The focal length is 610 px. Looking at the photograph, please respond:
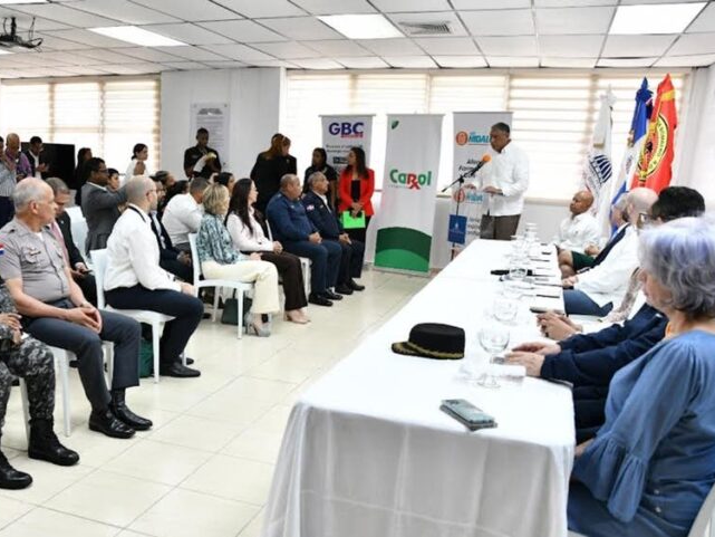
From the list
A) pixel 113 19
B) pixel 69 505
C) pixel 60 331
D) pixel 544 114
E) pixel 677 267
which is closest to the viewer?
pixel 677 267

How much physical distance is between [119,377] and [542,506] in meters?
2.26

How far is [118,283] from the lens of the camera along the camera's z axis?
11.3 ft

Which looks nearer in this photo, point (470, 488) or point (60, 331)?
point (470, 488)

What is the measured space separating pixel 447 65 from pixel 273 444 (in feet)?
18.8

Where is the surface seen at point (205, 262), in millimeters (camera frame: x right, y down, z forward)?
(-1143, -42, 4572)

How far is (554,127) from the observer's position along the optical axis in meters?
7.43

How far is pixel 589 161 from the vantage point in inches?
265

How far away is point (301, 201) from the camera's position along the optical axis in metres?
6.17

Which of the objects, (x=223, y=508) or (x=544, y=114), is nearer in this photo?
(x=223, y=508)

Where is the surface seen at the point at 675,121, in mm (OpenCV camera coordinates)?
(3314, -1535, 6281)

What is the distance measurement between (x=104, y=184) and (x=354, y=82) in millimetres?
4247

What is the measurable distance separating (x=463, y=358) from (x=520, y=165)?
15.8 feet

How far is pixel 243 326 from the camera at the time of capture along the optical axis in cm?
500

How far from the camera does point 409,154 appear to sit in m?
7.45

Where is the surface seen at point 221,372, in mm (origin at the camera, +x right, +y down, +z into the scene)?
(-886, 675, 3947)

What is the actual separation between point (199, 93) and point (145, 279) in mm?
6109

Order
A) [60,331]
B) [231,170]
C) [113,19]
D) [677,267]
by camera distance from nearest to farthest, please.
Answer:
[677,267] → [60,331] → [113,19] → [231,170]

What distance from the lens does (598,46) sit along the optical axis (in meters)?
5.89

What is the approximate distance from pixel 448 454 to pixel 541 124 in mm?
6694

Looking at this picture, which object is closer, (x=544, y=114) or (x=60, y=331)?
(x=60, y=331)

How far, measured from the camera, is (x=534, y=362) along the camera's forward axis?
1.91 metres

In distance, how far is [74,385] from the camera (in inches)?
141
